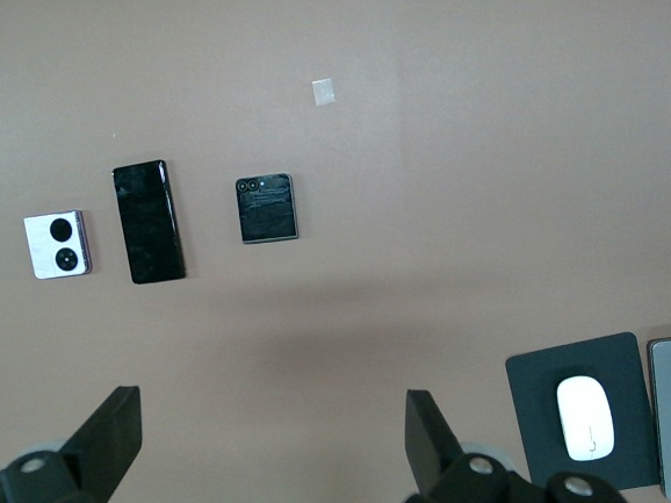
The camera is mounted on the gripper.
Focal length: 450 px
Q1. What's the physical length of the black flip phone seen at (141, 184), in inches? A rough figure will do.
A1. Based on the photo, the length of the black flip phone seen at (141, 184) is estimated at 6 inches.

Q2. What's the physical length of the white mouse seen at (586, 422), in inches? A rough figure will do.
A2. Based on the photo, the length of the white mouse seen at (586, 422) is estimated at 4 inches.

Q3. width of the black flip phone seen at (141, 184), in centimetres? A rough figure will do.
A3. In reality, the black flip phone seen at (141, 184) is 7 centimetres wide.

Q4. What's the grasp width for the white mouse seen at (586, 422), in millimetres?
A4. The white mouse seen at (586, 422) is approximately 58 millimetres in width.

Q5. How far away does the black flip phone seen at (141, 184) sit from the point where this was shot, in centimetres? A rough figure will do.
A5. The depth of the black flip phone seen at (141, 184) is 58 centimetres.

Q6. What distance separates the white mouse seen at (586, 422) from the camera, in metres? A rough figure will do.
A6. The white mouse seen at (586, 422) is at a depth of 0.55 metres.

